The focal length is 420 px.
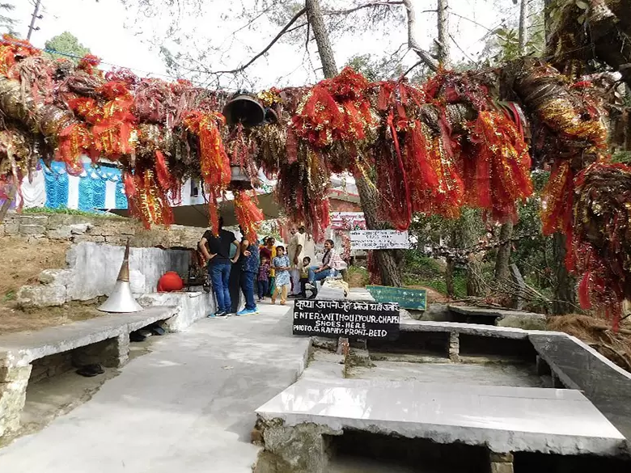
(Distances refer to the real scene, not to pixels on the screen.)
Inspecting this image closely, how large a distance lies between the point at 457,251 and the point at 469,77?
31.9 ft

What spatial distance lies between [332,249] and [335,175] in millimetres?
7512

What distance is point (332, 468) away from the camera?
323cm

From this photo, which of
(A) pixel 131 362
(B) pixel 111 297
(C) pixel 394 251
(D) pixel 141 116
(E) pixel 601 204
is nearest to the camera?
(E) pixel 601 204

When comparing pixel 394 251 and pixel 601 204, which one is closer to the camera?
pixel 601 204

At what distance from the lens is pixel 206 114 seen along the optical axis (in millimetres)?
3023

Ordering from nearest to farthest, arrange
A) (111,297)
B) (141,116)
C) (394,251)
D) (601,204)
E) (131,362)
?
(601,204) → (141,116) → (131,362) → (111,297) → (394,251)

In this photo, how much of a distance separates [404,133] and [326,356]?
340 centimetres

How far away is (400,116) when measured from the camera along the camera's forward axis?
298 centimetres

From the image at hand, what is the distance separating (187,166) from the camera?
313 cm

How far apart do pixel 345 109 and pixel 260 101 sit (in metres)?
0.63

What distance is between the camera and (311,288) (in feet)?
34.9

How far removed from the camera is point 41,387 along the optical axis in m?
3.91

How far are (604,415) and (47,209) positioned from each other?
1141 centimetres

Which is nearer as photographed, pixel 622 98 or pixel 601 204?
pixel 601 204

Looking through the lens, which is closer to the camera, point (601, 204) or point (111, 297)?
point (601, 204)

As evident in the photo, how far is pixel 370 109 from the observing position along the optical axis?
3.01 metres

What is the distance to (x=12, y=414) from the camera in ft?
9.97

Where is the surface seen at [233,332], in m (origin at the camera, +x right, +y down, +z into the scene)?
(-1.25, 1.47, 6.43)

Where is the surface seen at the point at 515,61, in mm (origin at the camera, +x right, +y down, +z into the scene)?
(1401, -1229, 2976)

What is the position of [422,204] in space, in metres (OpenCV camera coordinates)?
(0.80, -0.23, 3.15)

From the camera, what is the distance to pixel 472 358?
257 inches

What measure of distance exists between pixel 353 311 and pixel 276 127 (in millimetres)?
3198
